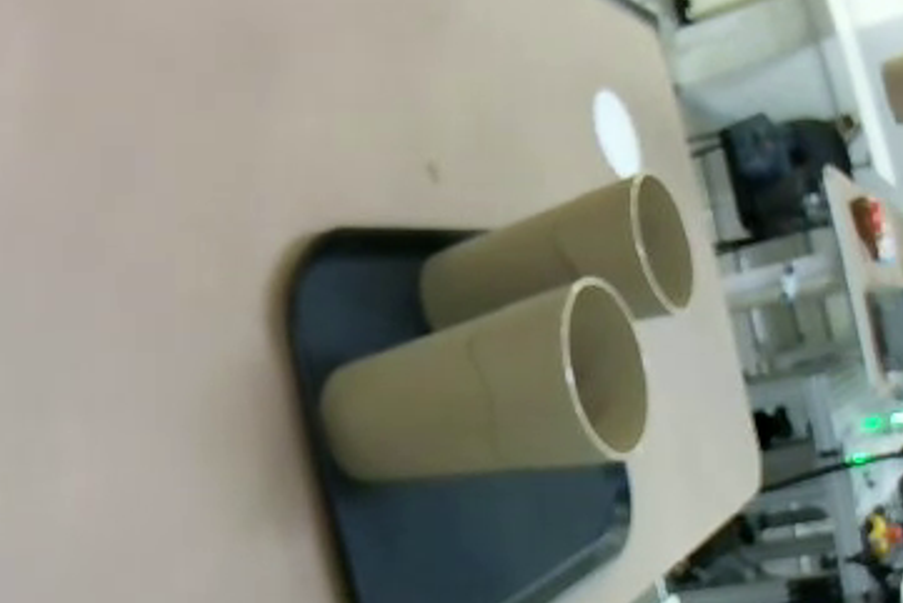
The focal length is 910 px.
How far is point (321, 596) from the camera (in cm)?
44.4
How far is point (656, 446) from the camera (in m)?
0.844
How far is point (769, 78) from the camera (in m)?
4.023
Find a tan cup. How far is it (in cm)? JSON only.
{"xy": [534, 384], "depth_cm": 39.2}
